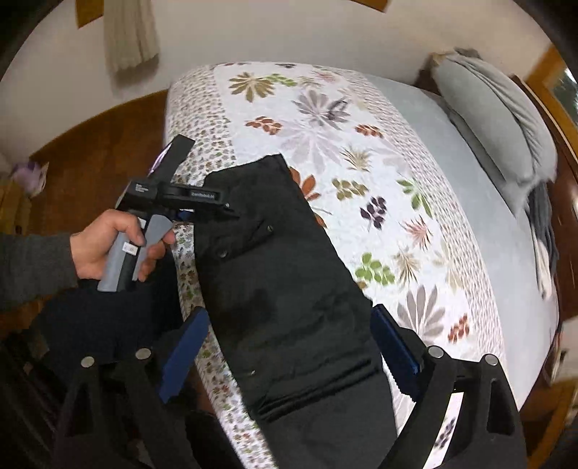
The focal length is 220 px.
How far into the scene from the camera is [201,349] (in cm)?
30.8

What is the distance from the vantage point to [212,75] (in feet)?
1.582

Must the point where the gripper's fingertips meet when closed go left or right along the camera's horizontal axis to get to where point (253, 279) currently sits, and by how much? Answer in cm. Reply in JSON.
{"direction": "left", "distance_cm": 5.4}

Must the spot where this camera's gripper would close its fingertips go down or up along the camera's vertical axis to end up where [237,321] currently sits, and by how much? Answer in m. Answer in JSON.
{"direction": "down", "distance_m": 0.077}

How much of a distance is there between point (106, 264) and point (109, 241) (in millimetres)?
28

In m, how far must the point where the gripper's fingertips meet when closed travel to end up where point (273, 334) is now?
0.208

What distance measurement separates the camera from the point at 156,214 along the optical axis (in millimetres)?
242

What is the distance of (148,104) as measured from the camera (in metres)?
0.908

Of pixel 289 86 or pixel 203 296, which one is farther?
pixel 289 86

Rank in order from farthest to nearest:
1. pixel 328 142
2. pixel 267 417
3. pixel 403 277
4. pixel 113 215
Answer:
pixel 328 142 → pixel 403 277 → pixel 267 417 → pixel 113 215

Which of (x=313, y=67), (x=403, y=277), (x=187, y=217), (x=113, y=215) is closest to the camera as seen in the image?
(x=113, y=215)

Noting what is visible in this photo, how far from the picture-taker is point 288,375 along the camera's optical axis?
0.977ft

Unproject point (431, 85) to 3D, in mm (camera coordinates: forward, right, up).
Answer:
(1162, 1163, 1293)

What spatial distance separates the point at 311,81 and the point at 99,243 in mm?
713

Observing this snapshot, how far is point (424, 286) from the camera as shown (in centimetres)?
44.1

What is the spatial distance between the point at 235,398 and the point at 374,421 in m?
0.253

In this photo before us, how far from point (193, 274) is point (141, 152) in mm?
1020

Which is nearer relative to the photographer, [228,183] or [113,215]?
[113,215]

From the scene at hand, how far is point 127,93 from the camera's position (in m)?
0.781

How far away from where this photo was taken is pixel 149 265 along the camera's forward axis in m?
0.235

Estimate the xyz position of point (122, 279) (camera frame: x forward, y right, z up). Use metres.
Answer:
(0.201, -0.193, -0.041)

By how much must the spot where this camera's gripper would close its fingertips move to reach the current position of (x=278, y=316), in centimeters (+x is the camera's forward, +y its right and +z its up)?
(19.4, -1.7, -7.5)

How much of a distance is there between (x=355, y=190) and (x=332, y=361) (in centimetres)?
35.4

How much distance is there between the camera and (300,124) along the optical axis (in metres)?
0.491

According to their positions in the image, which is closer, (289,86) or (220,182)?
(220,182)

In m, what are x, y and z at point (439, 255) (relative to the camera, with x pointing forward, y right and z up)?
(0.482, 0.396, -0.030)

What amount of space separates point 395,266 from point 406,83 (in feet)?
6.110
